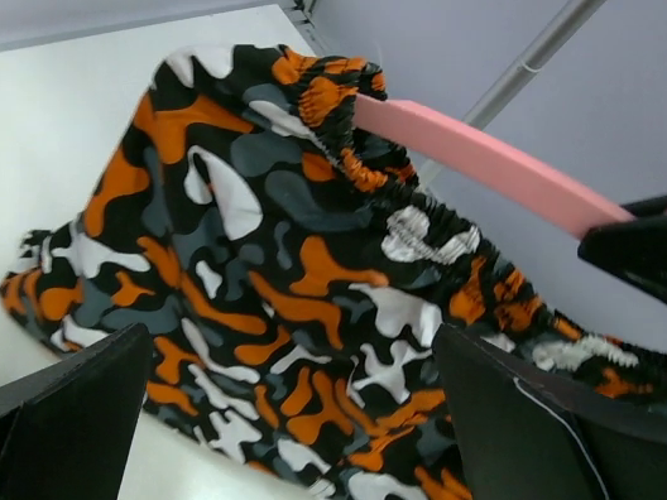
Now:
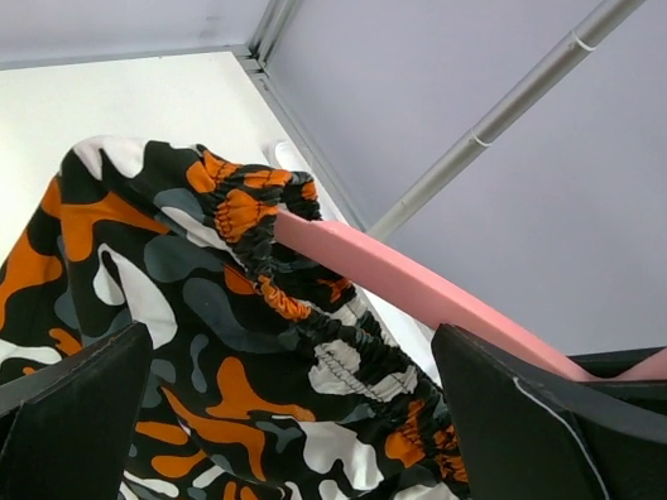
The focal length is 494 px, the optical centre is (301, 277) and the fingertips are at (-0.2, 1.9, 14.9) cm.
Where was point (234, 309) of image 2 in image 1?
[313, 195]
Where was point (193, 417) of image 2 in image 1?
[277, 296]
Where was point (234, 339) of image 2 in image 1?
[313, 222]
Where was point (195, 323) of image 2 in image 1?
[277, 212]
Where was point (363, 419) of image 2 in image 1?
[429, 284]
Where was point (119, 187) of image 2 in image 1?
[208, 90]
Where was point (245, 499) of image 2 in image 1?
[317, 383]
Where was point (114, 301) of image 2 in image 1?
[203, 199]
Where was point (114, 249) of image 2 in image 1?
[205, 148]
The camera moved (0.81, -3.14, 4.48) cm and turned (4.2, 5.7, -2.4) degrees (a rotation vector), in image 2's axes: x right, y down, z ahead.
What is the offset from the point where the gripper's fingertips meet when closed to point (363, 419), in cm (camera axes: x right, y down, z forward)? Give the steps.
In image 1: (429, 284)
Lens distortion: small
Without the rotation = (429, 284) rotated by (-4.2, -5.7, 2.4) degrees = (377, 324)
Shift in y = 324 - 419 = -95 px
Pixels from centre = 324 - 277 = 47 px
Depth = (focal length * move down - pixels from centre * move ahead) / shift = (494 * (-3.14) - 47 * 4.48) / (-95) = (-1551.16 - 210.56) / (-95) = -1761.72 / (-95) = 18.5 cm
Right of the camera = (x - centre x) * depth / focal length = (363 - 301) * 18.5 / 494 = 2.3 cm
Down from the camera = (y - centre y) * depth / focal length = (419 - 277) * 18.5 / 494 = 5.3 cm
Offset = (right, down, depth) - fingertips = (2.3, 5.3, 18.5) - (-0.2, 1.9, 14.9) = (2.5, 3.4, 3.6) cm
If I closed now, would that point be between the fingertips? no
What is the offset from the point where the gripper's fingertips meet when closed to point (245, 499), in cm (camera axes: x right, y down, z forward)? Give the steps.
In image 1: (317, 383)
Lens distortion: small
Without the rotation = (317, 383) rotated by (-4.2, -5.7, 2.4) degrees = (262, 421)
Shift in y = 421 - 499 = -78 px
Pixels from centre = 421 - 277 = 144 px
Depth = (focal length * move down - pixels from centre * move ahead) / shift = (494 * (-3.14) - 144 * 4.48) / (-78) = (-1551.16 - 645.12) / (-78) = -2196.28 / (-78) = 28.2 cm
Right of the camera = (x - centre x) * depth / focal length = (245 - 301) * 28.2 / 494 = -3.2 cm
Down from the camera = (y - centre y) * depth / focal length = (499 - 277) * 28.2 / 494 = 12.7 cm
Offset = (right, down, depth) - fingertips = (-3.2, 12.7, 28.2) - (-0.2, 1.9, 14.9) = (-3.0, 10.8, 13.3) cm
If I closed now, would that point be between the fingertips? no
